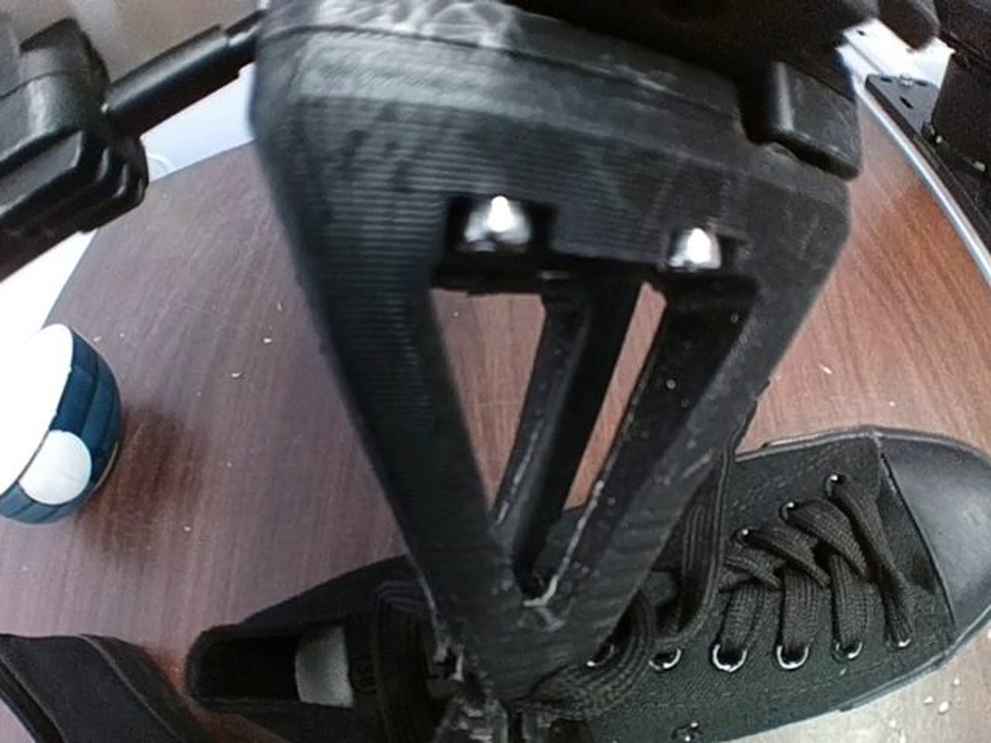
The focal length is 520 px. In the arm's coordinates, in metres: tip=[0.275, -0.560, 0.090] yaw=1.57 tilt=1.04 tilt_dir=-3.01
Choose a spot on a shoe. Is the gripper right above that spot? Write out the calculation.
Shoe: pixel (838, 584)
Going straight down, the gripper lands at: (514, 656)
Error right in the picture ≈ 0.077 m
Error up in the picture ≈ 0.010 m
Picture right, in the arm's axes = (cos(yaw), sin(yaw)) = (cos(1.57), sin(1.57)) = (0.001, 1.000)
Picture up, in the arm's axes = (-sin(yaw), cos(yaw)) = (-1.000, 0.001)
Move = error right × picture right + error up × picture up = 0.077 × (0.001, 1.000) + 0.010 × (-1.000, 0.001) = (-0.010, 0.077) m
Goal = tip + move = (0.275, -0.560) + (-0.010, 0.077) = (0.265, -0.483) m
Distance to move = √((-0.010)² + 0.077²) = 0.078 m
Lined up (within 0.02 m)? 0.078 ≥ 0.02, so no
